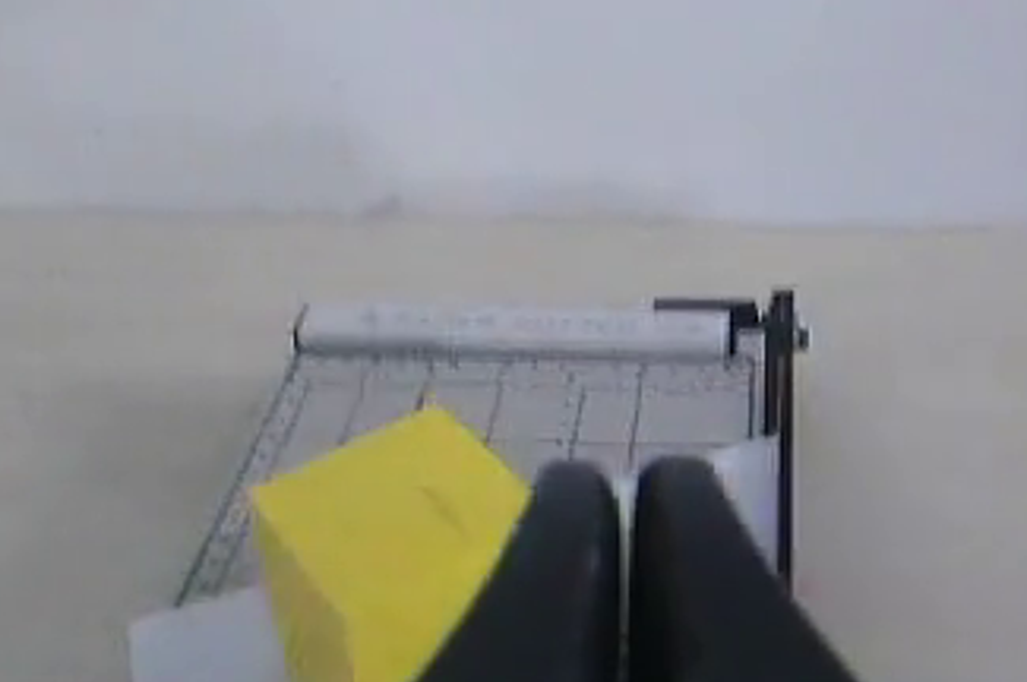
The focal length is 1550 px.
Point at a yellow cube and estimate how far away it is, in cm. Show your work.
Position in the image: (380, 535)
Opposite edges: (282, 643), (473, 433)
Apparent size = √((473 - 282)² + (643 - 433)²) = 284 px
Real size ≈ 7.5 cm
Depth = focal length × real size / apparent size = 1550 × 7.5 / 284 = 40.9 cm
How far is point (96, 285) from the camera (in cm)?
69.5
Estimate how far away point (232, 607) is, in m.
0.464
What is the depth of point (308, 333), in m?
0.577
